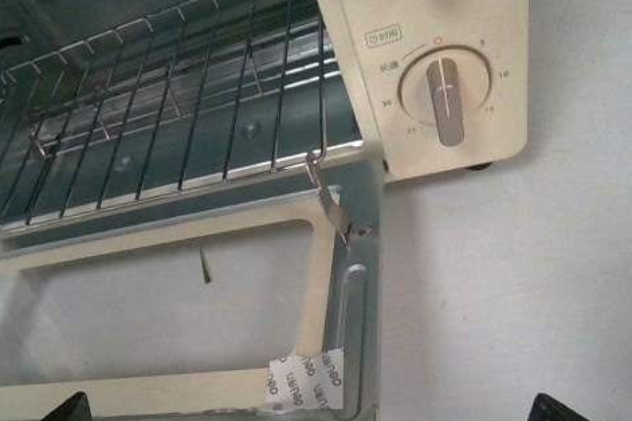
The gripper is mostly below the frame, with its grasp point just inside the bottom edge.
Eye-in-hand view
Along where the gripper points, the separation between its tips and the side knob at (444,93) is 14.4 centimeters.
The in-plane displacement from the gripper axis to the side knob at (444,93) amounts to 6.6 centimeters to the right and 3.1 centimeters up.
